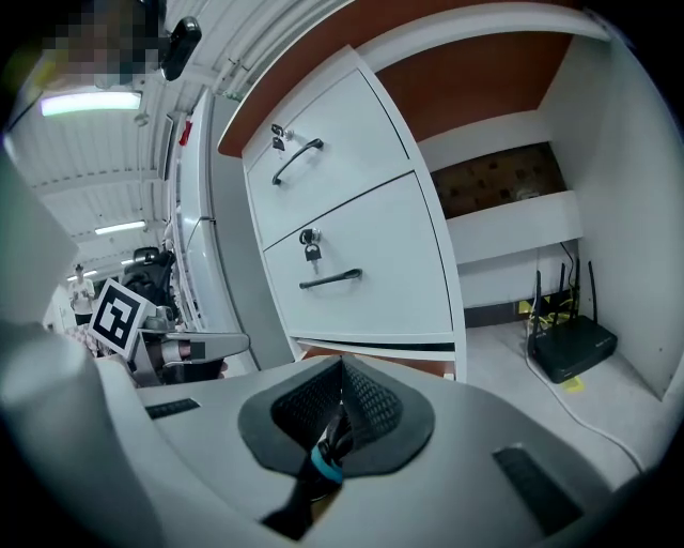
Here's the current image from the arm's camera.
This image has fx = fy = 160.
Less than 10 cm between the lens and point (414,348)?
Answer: no
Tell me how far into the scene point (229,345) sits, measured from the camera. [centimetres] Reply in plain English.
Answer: The camera sees point (229,345) at a depth of 15.6 cm.
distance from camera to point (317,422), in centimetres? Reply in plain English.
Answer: Seen from the camera, point (317,422) lies at a depth of 7.7 cm.
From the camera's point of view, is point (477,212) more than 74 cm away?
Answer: no
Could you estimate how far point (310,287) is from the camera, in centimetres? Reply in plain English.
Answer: From the viewpoint of this photo, point (310,287) is 25.5 cm away.
